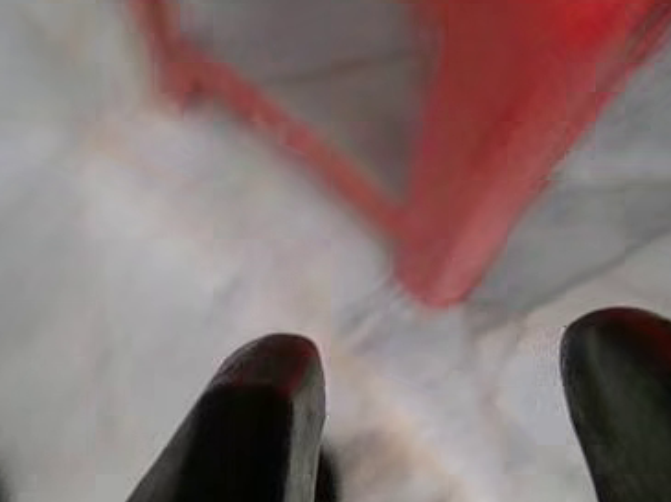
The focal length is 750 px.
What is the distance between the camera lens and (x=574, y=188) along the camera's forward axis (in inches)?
25.89

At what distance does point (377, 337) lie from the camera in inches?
25.19

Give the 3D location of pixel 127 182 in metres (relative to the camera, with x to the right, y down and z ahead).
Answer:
(-0.184, -0.059, 0.660)

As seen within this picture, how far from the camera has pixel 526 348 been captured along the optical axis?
638 millimetres

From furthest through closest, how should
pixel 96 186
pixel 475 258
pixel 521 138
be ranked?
pixel 96 186
pixel 475 258
pixel 521 138

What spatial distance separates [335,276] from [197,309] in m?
0.124

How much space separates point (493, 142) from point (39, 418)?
1.582ft

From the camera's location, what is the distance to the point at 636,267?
0.650 meters

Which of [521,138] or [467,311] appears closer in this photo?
[521,138]

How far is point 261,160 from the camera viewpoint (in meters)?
0.661

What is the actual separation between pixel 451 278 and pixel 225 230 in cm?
21.5

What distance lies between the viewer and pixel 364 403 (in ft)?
2.075

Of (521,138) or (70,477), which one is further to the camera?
(70,477)

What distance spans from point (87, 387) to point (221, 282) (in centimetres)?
14.9

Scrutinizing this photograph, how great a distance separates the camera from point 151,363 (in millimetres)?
639

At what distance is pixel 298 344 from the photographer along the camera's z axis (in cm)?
13.7

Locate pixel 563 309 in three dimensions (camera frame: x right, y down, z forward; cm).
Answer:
(19.8, 5.2, 64.3)

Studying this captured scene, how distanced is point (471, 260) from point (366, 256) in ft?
0.478

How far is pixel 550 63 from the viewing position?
0.262 metres

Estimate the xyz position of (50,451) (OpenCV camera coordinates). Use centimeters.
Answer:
(-24.9, 17.5, 63.0)

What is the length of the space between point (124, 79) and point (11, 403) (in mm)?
303

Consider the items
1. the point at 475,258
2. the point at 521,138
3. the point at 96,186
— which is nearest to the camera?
the point at 521,138

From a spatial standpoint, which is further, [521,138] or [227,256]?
[227,256]
